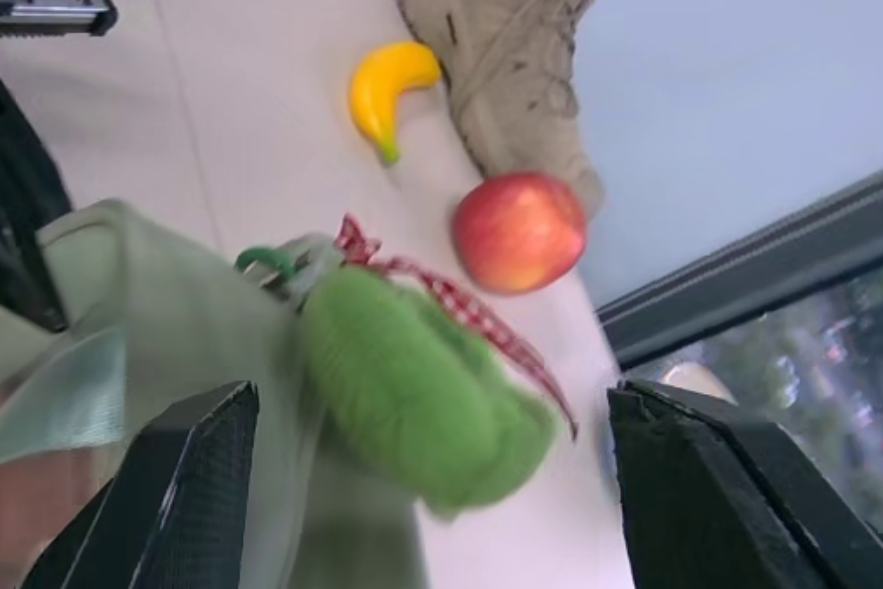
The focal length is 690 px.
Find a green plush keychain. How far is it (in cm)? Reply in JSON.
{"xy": [421, 398], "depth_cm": 12.9}
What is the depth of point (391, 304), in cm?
13.7
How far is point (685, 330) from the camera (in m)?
0.677
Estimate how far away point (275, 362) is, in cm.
14.1
